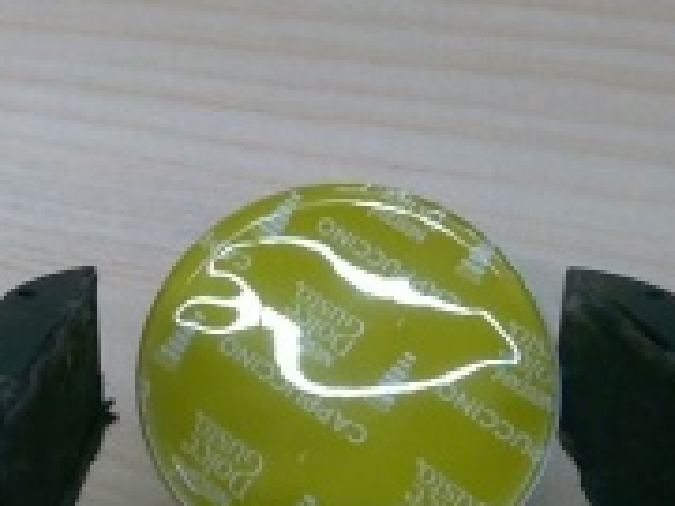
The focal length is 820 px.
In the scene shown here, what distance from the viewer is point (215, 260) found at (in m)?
0.089

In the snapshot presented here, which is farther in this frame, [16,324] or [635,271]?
[635,271]

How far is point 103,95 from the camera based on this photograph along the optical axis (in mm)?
164

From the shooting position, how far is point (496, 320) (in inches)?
3.48

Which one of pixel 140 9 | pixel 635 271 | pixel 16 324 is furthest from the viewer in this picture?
pixel 140 9

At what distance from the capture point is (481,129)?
162 millimetres

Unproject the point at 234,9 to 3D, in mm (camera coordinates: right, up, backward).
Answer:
(-22, 52, -174)

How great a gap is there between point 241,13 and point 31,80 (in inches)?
1.83

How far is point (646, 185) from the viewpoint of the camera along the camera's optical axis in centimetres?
15.8

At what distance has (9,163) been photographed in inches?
6.16

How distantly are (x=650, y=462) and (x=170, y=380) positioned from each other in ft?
0.159

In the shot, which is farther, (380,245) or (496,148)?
(496,148)

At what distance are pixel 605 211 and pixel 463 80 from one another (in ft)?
0.125

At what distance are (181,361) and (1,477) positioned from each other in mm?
25

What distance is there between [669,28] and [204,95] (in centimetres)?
9.6

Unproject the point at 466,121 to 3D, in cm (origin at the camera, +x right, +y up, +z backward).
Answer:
(2.5, 2.6, -16.3)

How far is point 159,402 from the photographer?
0.086 m

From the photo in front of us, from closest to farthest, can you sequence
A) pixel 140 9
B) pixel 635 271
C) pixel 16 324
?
pixel 16 324, pixel 635 271, pixel 140 9

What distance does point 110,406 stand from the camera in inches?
5.16

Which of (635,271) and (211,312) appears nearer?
(211,312)

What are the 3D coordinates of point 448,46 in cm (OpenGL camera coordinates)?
(2.2, 4.2, -17.1)

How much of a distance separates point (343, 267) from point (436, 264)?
0.010m

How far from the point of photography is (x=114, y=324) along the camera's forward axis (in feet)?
0.467
